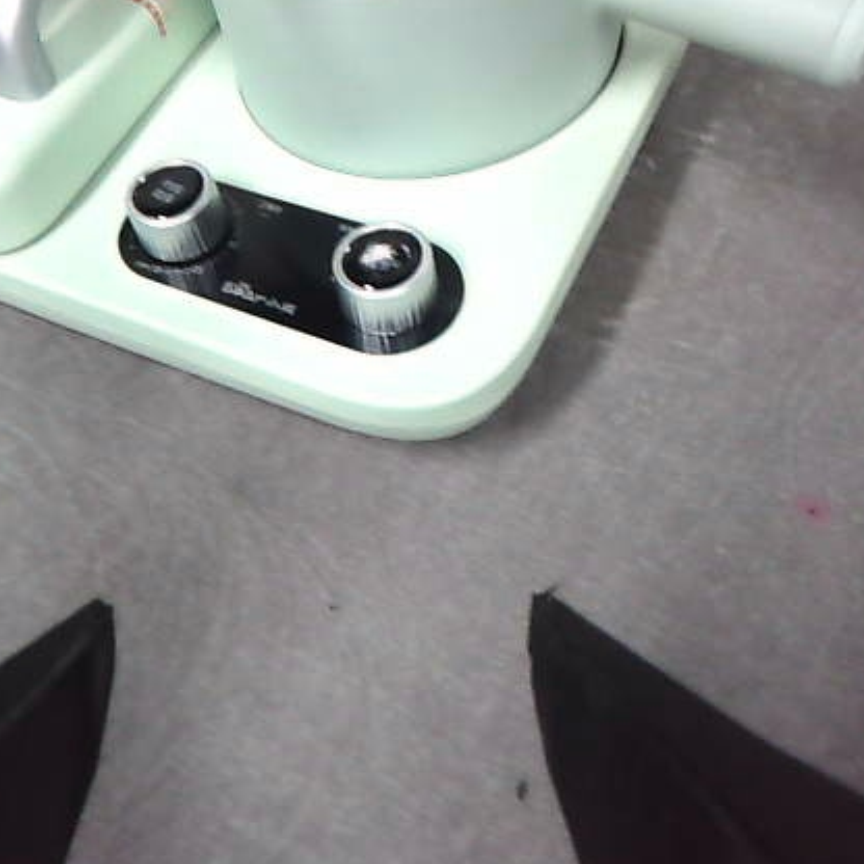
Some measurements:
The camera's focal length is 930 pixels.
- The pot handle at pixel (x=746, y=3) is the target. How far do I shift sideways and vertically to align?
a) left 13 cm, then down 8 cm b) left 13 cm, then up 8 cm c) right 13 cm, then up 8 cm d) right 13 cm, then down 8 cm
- c)
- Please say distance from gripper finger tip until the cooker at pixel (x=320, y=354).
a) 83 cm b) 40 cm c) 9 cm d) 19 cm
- d)
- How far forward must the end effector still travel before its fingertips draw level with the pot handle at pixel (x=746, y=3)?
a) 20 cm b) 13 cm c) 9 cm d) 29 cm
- a)
